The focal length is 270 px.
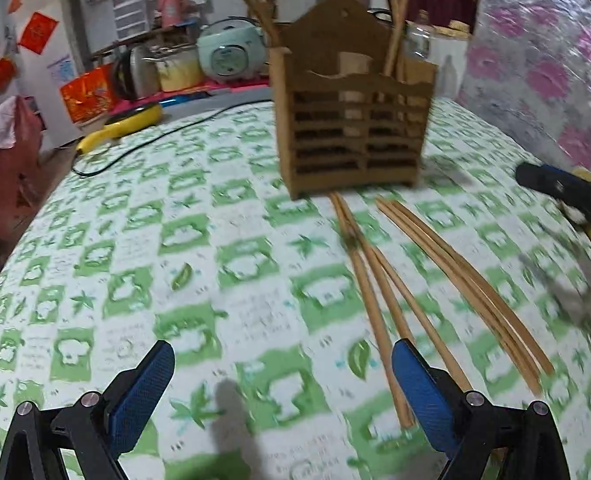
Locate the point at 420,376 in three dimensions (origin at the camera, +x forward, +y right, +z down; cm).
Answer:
(8.2, 4.6, 4.8)

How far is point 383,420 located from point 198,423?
9.6 cm

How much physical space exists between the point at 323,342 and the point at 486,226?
209 millimetres

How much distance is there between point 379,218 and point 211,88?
790 millimetres

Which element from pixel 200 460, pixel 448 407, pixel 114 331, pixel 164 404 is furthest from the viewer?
pixel 114 331

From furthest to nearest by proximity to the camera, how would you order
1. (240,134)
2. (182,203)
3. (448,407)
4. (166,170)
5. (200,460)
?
(240,134)
(166,170)
(182,203)
(200,460)
(448,407)

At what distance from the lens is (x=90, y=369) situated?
12.2 cm

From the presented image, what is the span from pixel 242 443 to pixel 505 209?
13.50 inches

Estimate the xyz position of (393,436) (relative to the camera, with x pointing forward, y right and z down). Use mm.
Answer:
(103, 51, 97)

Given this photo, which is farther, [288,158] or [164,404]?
[288,158]

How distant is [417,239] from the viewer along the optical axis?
206 mm

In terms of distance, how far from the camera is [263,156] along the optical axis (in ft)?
1.056

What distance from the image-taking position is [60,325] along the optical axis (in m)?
0.142

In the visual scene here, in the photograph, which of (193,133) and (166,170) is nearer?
(166,170)

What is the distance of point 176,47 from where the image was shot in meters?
0.674

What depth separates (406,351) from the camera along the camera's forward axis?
0.096 meters

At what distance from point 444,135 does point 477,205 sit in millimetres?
221

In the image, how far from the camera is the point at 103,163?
37.0 centimetres

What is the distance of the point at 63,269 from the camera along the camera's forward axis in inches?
7.36

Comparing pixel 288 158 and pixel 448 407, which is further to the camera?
pixel 288 158

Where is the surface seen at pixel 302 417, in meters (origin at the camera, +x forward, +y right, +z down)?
(0.113, 0.004, 0.087)

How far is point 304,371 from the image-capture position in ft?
0.436

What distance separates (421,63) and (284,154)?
168 millimetres
